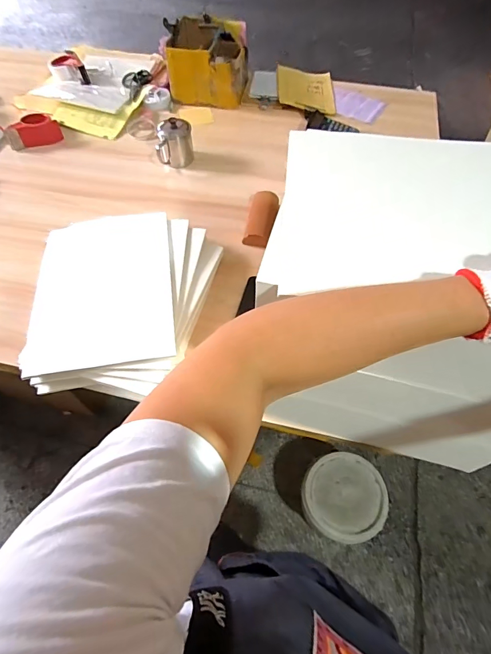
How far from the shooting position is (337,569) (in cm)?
127.9

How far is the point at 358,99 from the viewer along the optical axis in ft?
4.237

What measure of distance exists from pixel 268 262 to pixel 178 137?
820 millimetres

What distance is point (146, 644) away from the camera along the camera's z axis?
0.145 m

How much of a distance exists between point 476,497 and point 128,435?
160.3 centimetres

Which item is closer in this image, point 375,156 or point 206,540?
point 206,540

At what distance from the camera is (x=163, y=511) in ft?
0.577

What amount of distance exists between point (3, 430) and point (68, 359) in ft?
3.862

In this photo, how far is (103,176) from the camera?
3.529 feet

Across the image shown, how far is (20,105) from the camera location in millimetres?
1242

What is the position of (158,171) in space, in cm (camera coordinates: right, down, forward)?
(-24.8, -44.4, 108.7)

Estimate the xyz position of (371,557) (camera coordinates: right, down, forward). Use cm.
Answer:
(42.6, 78.3, 129.6)

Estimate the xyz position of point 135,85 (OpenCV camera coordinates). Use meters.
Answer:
(-0.367, -0.806, 1.275)

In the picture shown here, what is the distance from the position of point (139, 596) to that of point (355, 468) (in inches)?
46.46

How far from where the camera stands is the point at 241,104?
124.4 cm

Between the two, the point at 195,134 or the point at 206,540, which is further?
the point at 195,134

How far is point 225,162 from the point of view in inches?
42.83

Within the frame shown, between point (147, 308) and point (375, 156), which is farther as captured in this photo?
point (147, 308)

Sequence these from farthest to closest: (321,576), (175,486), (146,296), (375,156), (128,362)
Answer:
(146,296) → (128,362) → (321,576) → (375,156) → (175,486)

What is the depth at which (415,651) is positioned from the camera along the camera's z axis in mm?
1165

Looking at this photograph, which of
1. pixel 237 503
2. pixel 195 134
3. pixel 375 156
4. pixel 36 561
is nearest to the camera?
pixel 36 561

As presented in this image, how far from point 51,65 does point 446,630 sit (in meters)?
2.247

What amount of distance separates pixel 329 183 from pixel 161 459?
14.28 inches
